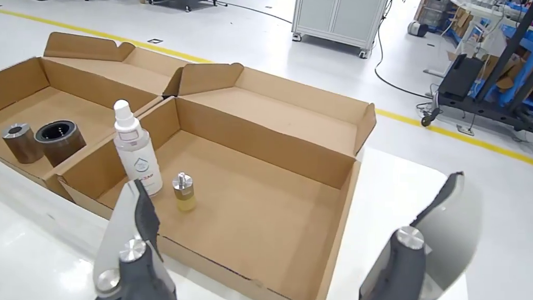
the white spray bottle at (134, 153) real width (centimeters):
4.0
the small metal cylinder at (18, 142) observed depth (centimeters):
34.0
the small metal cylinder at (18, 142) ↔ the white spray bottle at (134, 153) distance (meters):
0.209
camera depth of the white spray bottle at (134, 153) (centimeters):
29.8
